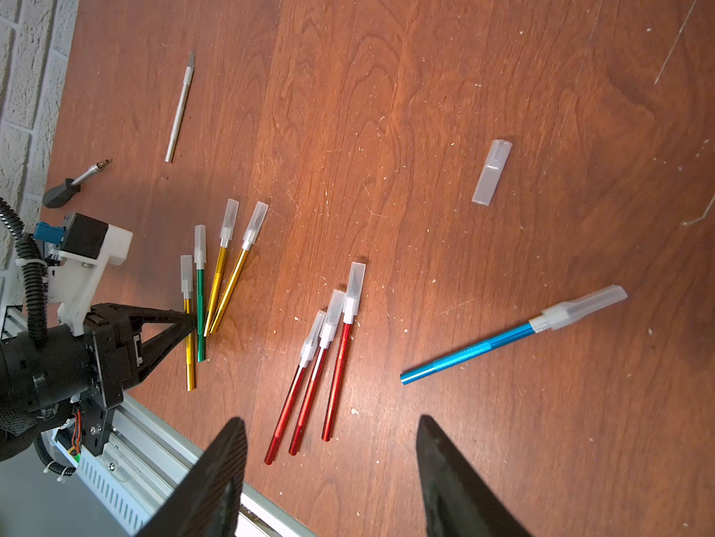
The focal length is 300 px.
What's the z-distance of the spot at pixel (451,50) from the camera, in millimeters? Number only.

237

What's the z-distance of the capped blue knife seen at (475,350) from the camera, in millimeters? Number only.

212

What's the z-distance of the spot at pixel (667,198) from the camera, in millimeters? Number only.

186

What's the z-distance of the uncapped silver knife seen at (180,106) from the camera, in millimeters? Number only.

352

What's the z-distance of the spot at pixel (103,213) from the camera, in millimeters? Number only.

418

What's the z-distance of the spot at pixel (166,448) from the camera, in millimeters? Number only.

326

